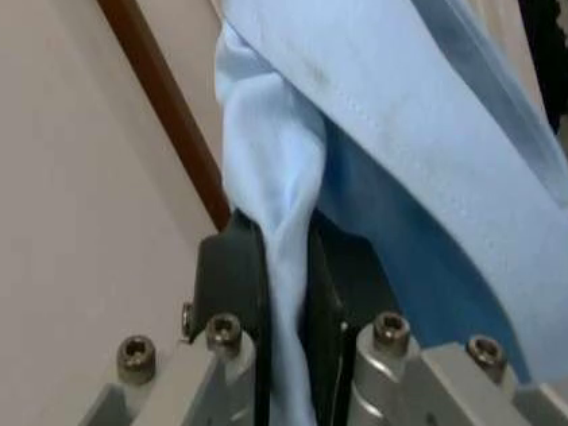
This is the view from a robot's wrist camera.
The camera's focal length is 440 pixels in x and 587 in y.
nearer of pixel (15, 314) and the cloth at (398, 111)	cloth at (398, 111)
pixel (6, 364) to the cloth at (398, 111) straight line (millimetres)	499
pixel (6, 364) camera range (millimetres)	456
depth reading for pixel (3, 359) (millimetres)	455
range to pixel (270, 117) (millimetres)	138
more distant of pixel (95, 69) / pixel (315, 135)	pixel (95, 69)
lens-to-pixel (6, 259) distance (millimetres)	476
